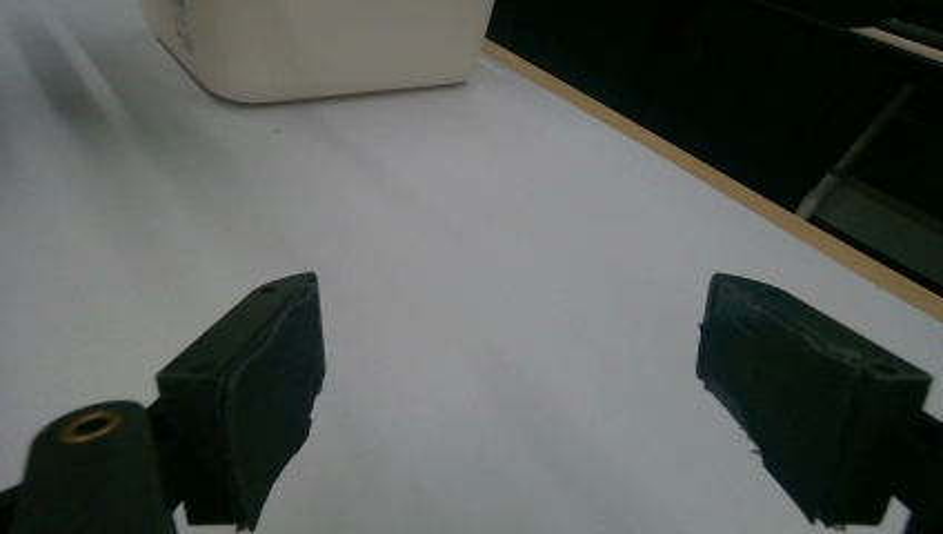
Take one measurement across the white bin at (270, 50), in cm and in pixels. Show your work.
Real size ≈ 24.0 cm
Edges: (170, 51), (479, 51)
Size in the image = 479 − 170 = 309 px
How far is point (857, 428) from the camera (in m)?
0.064
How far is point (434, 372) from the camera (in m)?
0.202
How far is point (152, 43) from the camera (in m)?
0.372
